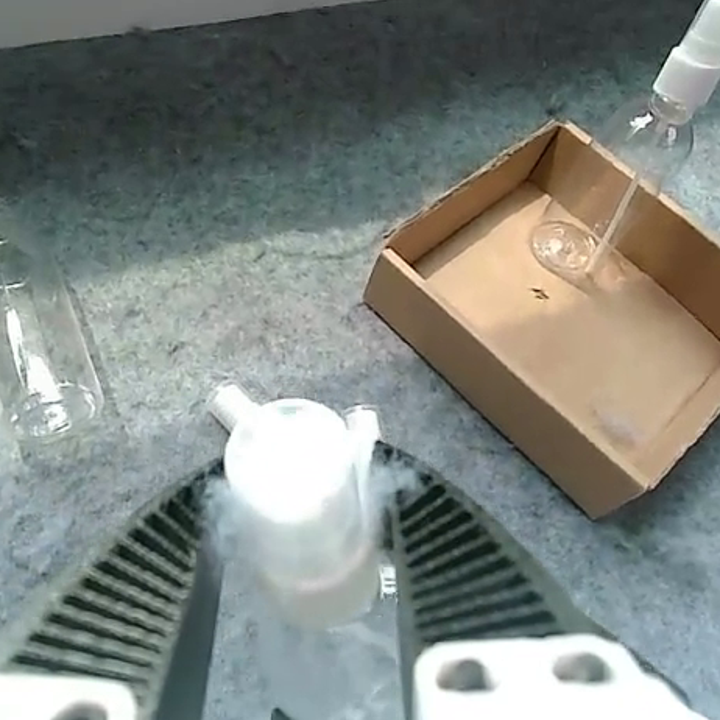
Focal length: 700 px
Question: Width across the box, please.
A. 10.3 centimeters
B. 15.9 centimeters
Answer: B

